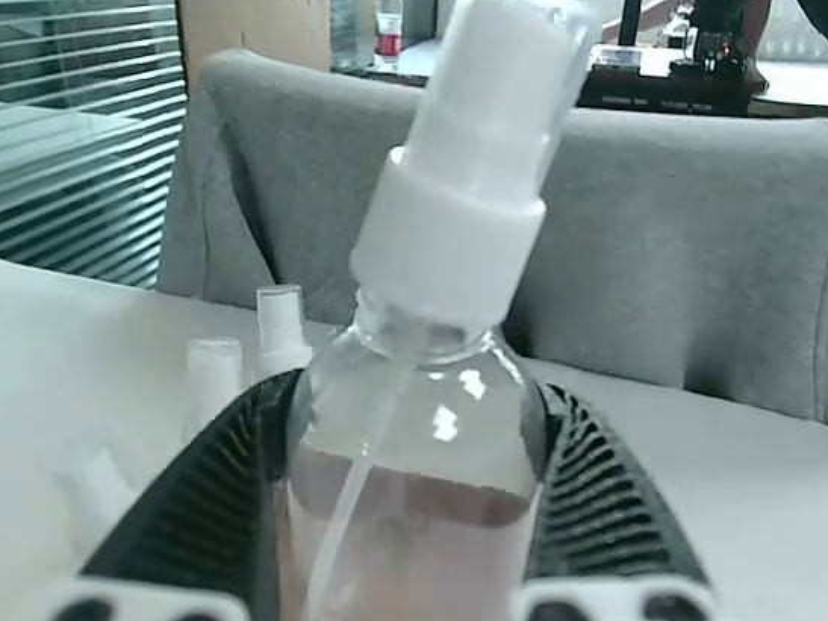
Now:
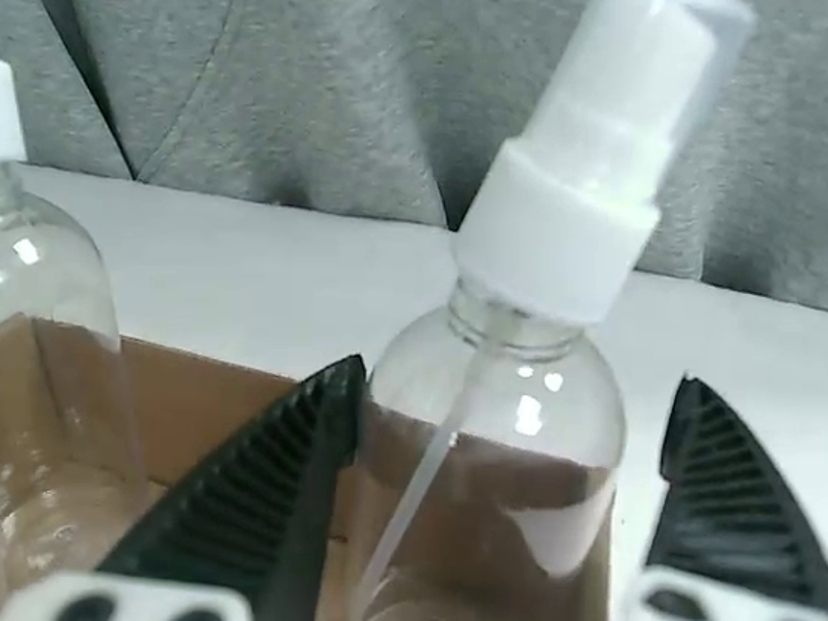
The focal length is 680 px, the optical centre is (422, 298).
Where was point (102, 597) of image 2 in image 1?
on the gripper
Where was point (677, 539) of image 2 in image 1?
on the gripper
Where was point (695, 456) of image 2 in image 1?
on the gripper
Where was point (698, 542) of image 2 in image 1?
on the gripper
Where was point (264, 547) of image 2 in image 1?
on the gripper
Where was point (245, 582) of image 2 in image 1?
on the gripper
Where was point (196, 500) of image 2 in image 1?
on the gripper
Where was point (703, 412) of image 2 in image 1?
on the gripper
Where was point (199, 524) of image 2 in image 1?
on the gripper
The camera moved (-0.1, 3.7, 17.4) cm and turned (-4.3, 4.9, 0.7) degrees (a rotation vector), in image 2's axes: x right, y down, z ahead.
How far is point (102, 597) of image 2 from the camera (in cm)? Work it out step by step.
Match in image 1: it moves with the camera, so can't triangulate
Depth by eye ≈ 7.8 cm
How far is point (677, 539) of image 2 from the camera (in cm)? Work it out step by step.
Match in image 1: it moves with the camera, so can't triangulate
Depth by eye ≈ 8.8 cm
